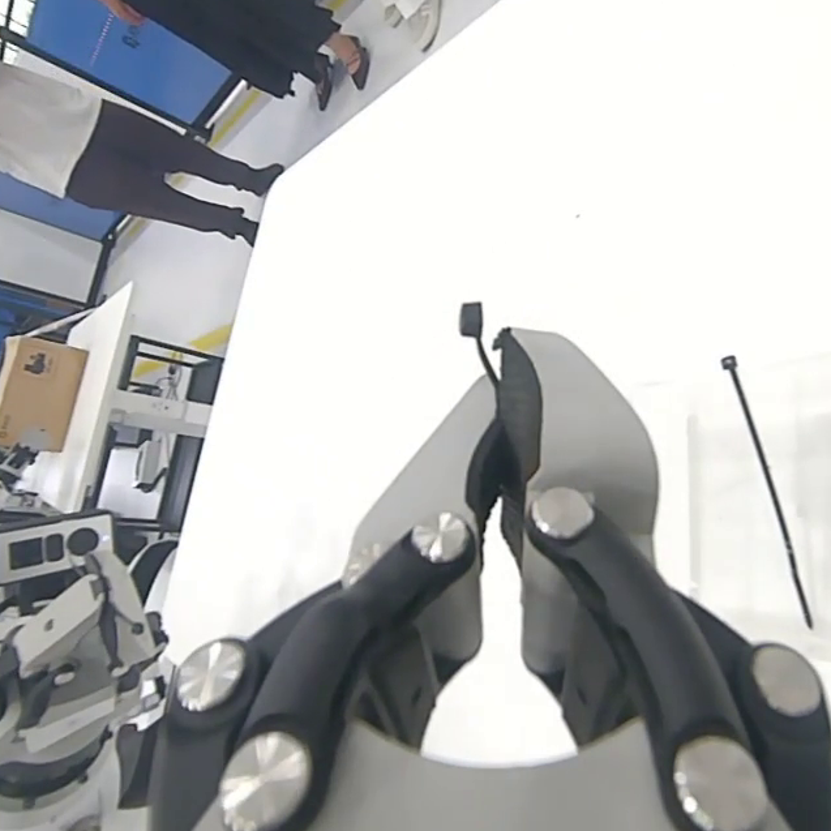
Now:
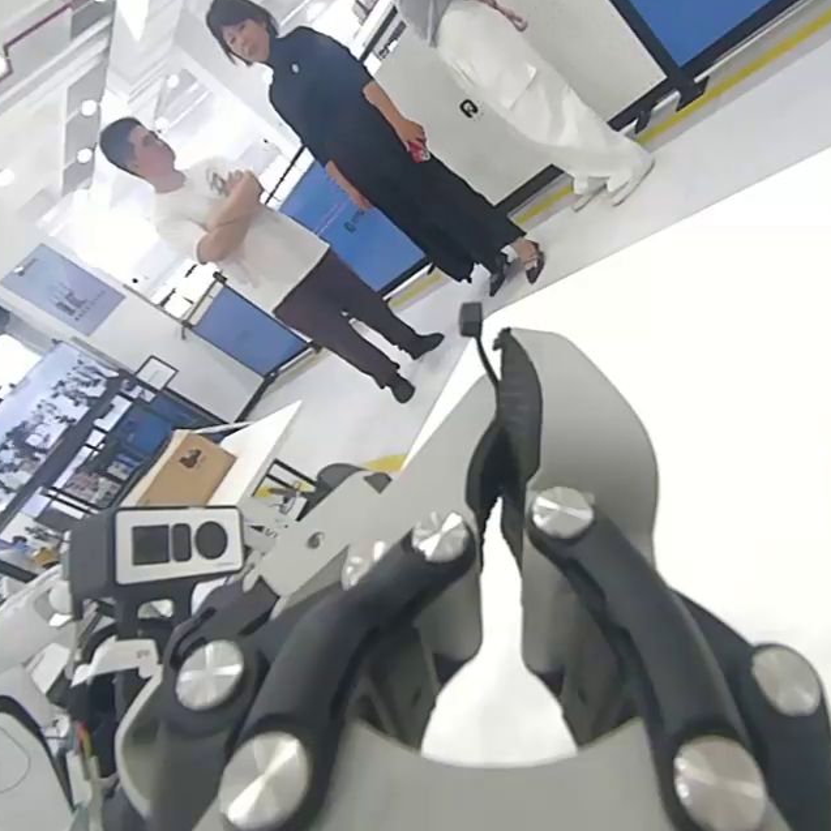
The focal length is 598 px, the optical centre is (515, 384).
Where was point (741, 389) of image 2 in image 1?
[446, 266]
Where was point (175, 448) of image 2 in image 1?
[14, 356]
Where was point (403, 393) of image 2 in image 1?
[253, 234]
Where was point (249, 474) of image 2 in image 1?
[106, 366]
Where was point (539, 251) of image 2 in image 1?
[360, 47]
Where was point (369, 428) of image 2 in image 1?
[238, 280]
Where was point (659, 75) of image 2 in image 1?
out of view
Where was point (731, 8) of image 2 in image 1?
out of view
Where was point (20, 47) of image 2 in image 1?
out of view
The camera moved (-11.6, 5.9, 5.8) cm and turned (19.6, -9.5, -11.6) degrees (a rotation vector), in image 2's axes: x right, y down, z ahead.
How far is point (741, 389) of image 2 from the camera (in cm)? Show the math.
In image 1: (446, 266)
Lens distortion: small
With the camera's turn undone = (446, 266) rotated by (-19.6, 9.5, 11.6) degrees = (550, 471)
Shift in x = 550 - 741 = -191 px
Pixels from centre = 550 - 515 = 35 px
Depth = (focal length · move right - pixels from centre · move ahead) / shift = (598 · (-11.6) - 35 · 5.8) / (-191) = (-6936.8 - 203) / (-191) = -7139.8 / (-191) = 37.4 cm
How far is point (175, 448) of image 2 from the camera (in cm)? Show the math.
In image 1: (14, 356)
Lens distortion: too large to triangulate
Estimated depth ≈ 162.1 cm
